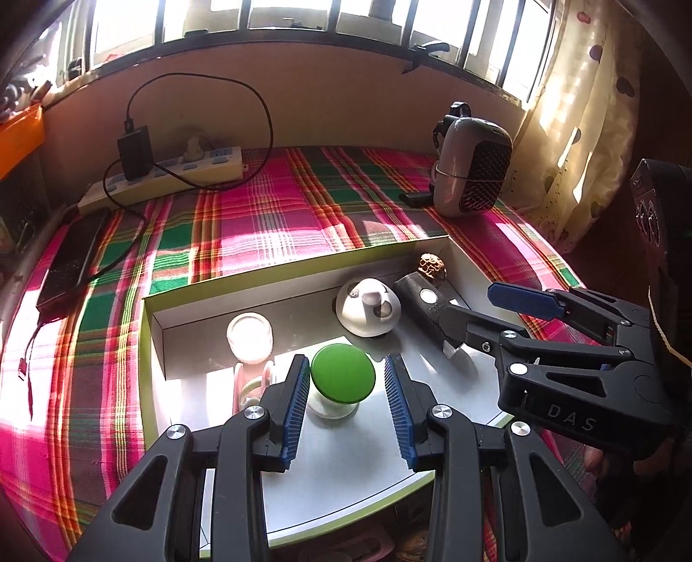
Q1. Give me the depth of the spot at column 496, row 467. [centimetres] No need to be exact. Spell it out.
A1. Six centimetres.

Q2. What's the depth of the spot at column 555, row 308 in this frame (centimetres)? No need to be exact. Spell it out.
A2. Thirteen centimetres.

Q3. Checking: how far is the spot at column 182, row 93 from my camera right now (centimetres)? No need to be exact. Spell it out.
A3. Twenty-six centimetres.

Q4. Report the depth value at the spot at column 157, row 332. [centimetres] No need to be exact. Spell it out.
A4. Fourteen centimetres.

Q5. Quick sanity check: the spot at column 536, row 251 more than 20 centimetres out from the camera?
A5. Yes.

